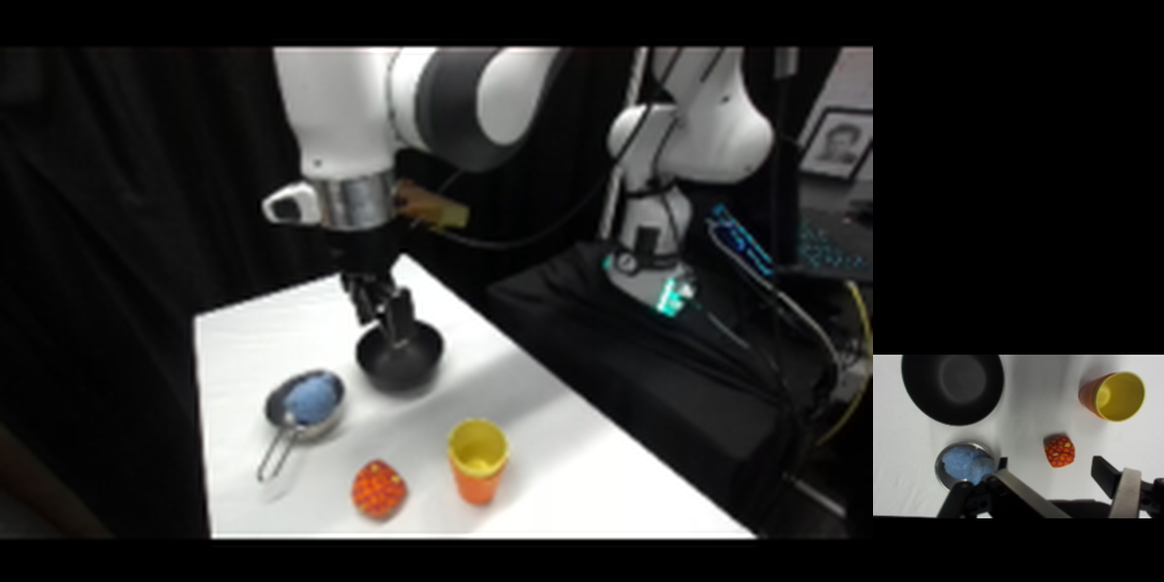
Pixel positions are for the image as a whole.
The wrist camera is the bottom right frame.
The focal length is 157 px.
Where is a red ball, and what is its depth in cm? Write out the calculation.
Position in the image: (1059, 451)
Edges: (1047, 459), (1074, 445)
Apparent span = √((1074 - 1047)² + (459 - 445)²) = 30 px
Real span ≈ 6.3 cm
Distance = focal length · real span / apparent span = 157 · 6.3 / 30 = 33.0 cm
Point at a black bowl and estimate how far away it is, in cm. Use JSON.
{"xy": [953, 387], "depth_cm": 33.3}
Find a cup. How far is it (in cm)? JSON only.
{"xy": [1113, 396], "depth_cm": 31.4}
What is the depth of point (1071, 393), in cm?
34.5
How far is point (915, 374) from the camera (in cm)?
28.7
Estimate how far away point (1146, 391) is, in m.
0.35
